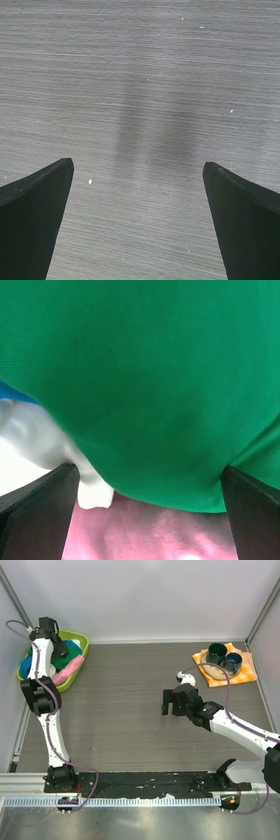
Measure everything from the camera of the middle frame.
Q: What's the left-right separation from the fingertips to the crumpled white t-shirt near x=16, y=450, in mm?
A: Left 65 mm.
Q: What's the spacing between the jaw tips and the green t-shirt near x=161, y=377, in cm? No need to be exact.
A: 6 cm.
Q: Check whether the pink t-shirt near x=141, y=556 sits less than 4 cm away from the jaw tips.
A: Nope.
